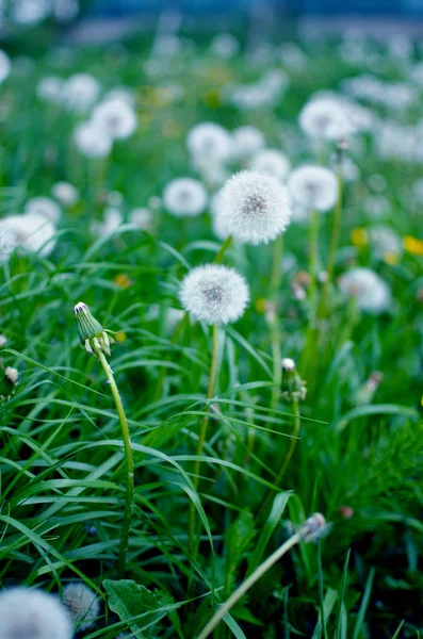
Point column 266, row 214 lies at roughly five hundred thirty-four millimetres from the camera.
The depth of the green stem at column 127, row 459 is five hundred five millimetres.
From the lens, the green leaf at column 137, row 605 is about five hundred twenty-three millimetres away.
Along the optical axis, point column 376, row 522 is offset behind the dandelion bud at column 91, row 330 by one hundred fifty-four millimetres.
